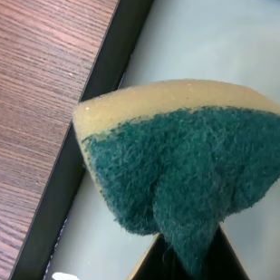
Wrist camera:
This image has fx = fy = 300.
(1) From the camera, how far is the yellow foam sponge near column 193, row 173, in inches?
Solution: 3
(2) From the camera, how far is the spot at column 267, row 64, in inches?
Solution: 7
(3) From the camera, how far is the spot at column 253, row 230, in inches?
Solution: 7
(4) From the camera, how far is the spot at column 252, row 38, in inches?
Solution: 7
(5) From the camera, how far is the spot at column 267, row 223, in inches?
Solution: 7
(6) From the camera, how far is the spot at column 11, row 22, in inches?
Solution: 8
